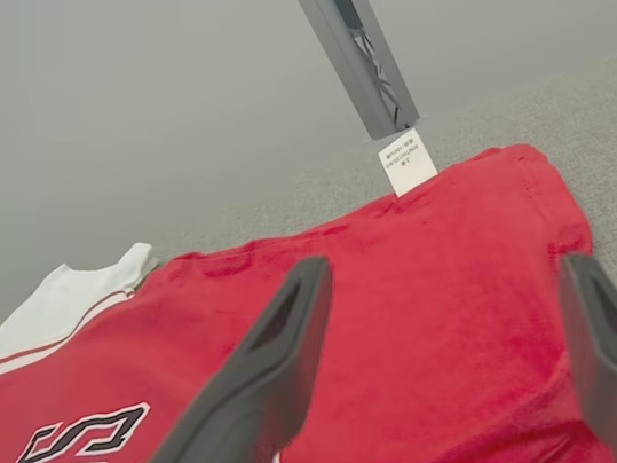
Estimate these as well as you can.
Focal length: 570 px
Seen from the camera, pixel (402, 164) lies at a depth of 30.7 cm.
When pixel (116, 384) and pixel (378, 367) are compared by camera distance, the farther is pixel (116, 384).
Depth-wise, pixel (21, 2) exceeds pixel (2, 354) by 28.0 cm.
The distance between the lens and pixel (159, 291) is 33.1 cm.
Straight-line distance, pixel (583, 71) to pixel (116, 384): 34.2 cm.
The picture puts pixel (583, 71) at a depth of 36.1 cm.
